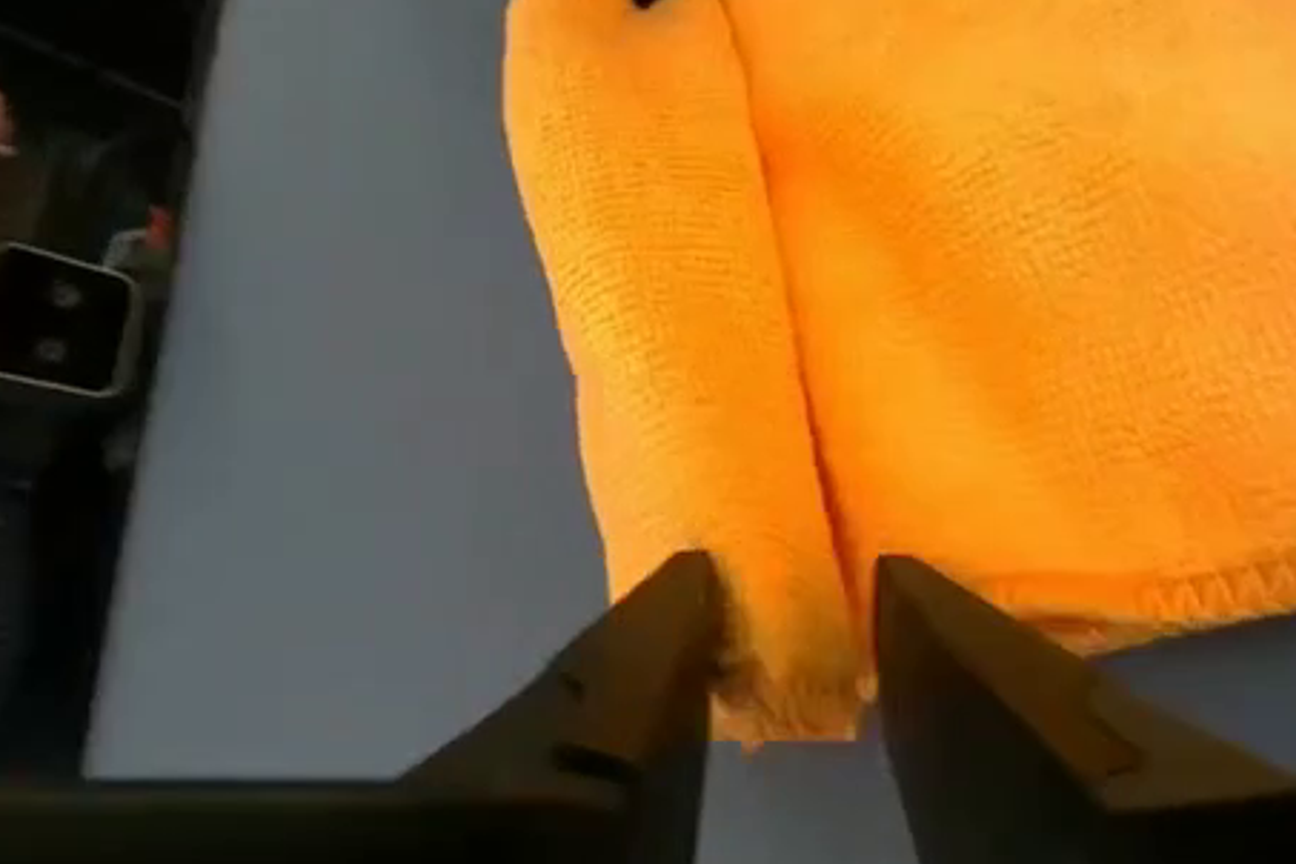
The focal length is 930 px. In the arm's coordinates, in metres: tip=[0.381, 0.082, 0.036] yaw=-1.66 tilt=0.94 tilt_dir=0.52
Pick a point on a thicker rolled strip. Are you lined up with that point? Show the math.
Thicker rolled strip: at (670, 347)
Where the gripper would land if lowered straight down: (801, 598)
Gap right in the picture ~ -0.016 m
Gap up in the picture ~ 0.037 m
Picture right, in the arm's axes = (cos(yaw), sin(yaw)) = (cos(-1.66), sin(-1.66)) = (-0.089, -0.996)
Picture up, in the arm's axes = (-sin(yaw), cos(yaw)) = (0.996, -0.089)
Move = gap right * picture right + gap up * picture up = -0.016 * (-0.089, -0.996) + 0.037 * (0.996, -0.089) = (0.038, 0.013) m
Goal = tip + move = (0.381, 0.082) + (0.038, 0.013) = (0.419, 0.095) m
Distance to move = sqrt(0.038**2 + 0.013**2) = 0.040 m
Lined up (within 0.02 m)? 0.040 >= 0.02, so no
